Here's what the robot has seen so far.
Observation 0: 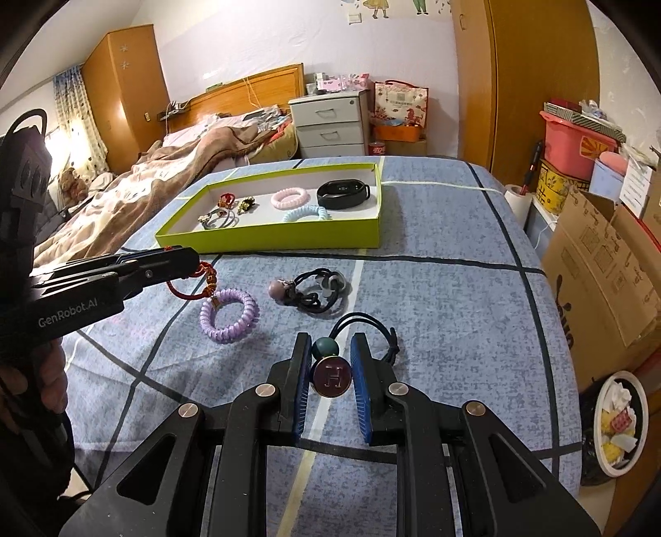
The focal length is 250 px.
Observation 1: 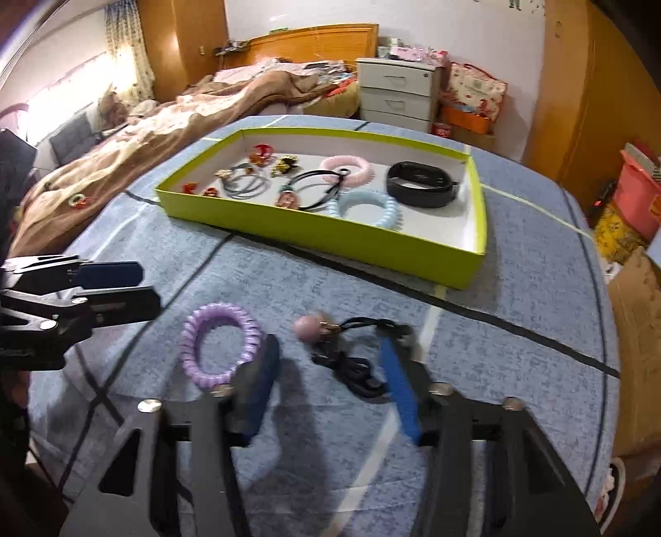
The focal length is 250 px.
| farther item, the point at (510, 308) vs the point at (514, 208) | The point at (514, 208). |
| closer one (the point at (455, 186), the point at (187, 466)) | The point at (187, 466). |
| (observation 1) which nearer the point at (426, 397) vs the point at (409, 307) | The point at (426, 397). |
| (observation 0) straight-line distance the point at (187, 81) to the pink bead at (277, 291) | 2.576m. |
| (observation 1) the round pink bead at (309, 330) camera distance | 0.124m. |
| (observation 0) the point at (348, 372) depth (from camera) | 0.103m. |
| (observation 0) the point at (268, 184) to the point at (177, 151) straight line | 1.449m. |
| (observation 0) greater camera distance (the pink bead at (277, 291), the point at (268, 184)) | The point at (268, 184). |
